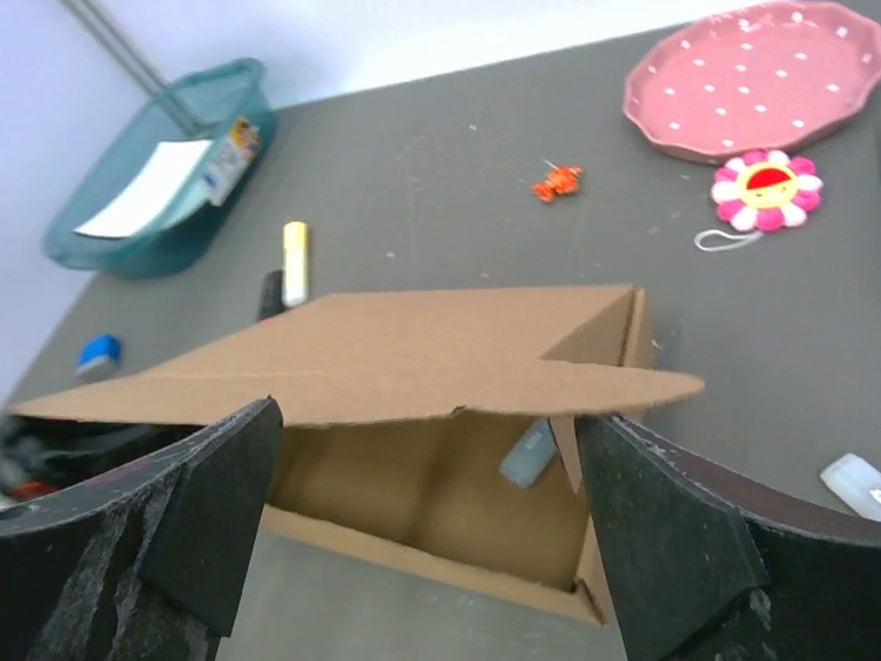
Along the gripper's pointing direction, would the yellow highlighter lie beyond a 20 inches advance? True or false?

false

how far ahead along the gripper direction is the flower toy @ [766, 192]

9.9 inches forward.

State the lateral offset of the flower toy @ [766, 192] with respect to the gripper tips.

About 9.6 inches right, I think.

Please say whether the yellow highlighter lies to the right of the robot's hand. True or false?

false

